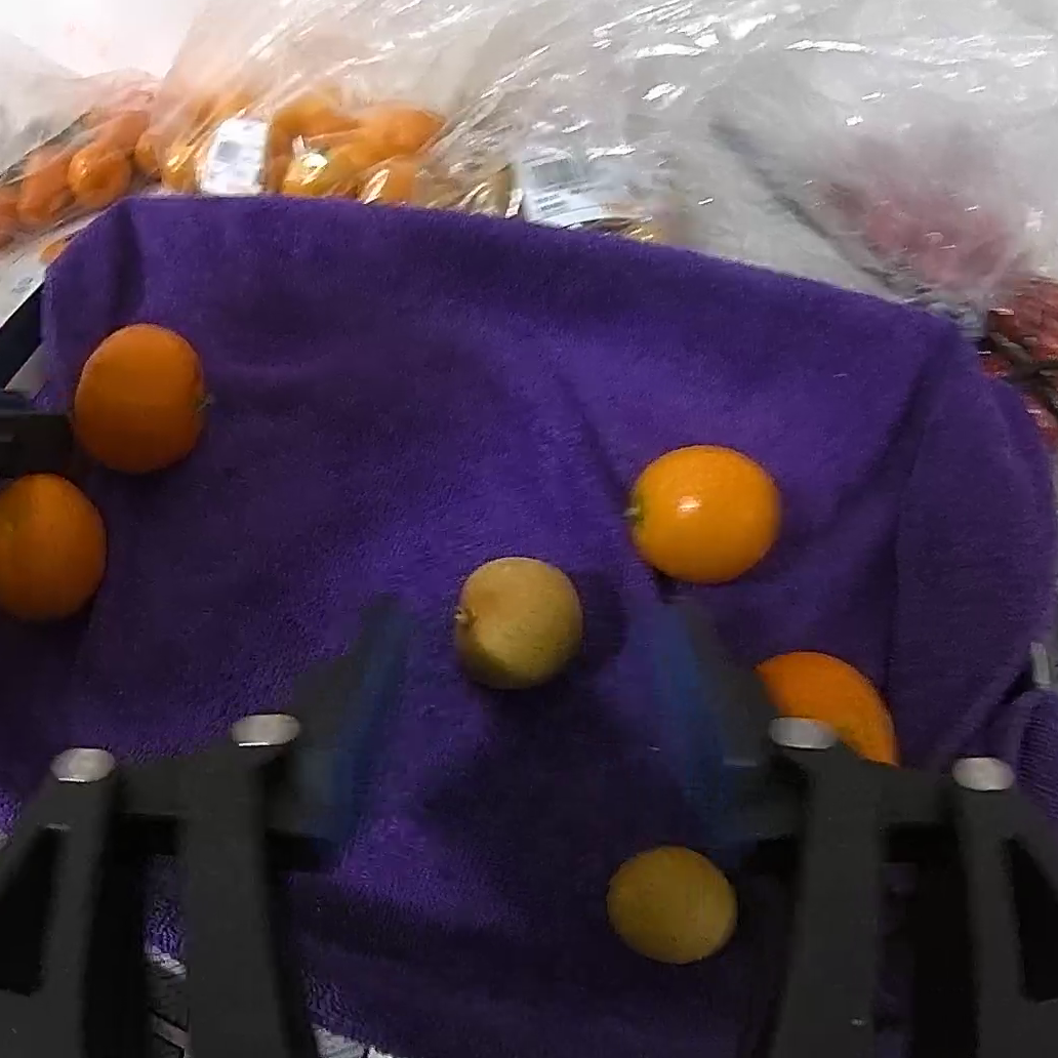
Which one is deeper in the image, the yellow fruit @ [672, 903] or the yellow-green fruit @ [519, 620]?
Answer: The yellow-green fruit
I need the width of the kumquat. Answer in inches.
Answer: 1.4 in
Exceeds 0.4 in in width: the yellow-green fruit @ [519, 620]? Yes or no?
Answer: Yes
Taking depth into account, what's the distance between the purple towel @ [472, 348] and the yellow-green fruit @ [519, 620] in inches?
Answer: 4.0 in
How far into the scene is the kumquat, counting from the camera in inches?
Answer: 5.3 in
